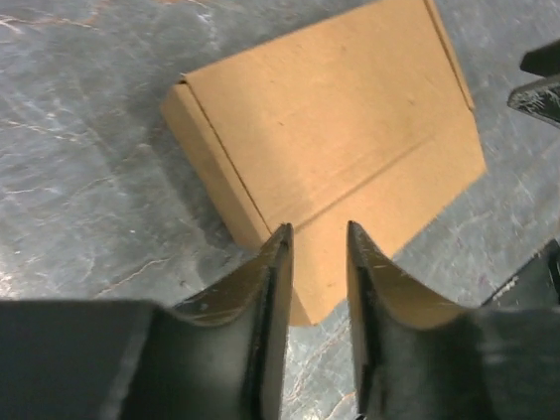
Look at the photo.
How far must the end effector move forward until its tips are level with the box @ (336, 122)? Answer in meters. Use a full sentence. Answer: Only counting the approach direction, the box @ (336, 122) is forward of the fingertip plane by 0.081 m.
